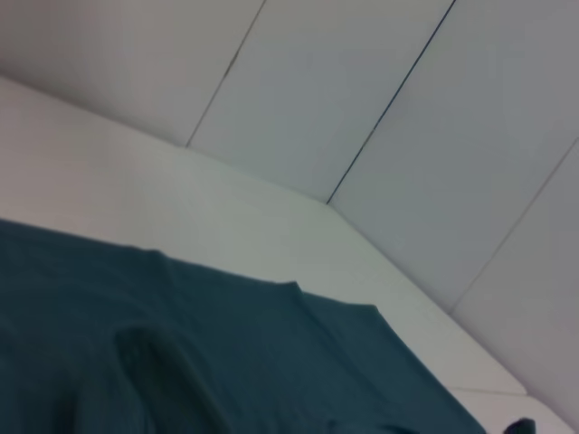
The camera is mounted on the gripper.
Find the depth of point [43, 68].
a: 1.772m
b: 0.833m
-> b
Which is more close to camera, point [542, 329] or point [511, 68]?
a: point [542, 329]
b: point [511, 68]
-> a
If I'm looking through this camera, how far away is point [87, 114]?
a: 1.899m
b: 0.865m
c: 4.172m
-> b
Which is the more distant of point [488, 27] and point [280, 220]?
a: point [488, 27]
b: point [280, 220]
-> a
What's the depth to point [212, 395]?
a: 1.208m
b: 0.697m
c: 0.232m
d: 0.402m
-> d
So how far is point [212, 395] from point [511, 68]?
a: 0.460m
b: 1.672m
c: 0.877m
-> c
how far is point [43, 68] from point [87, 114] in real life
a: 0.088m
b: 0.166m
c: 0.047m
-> a
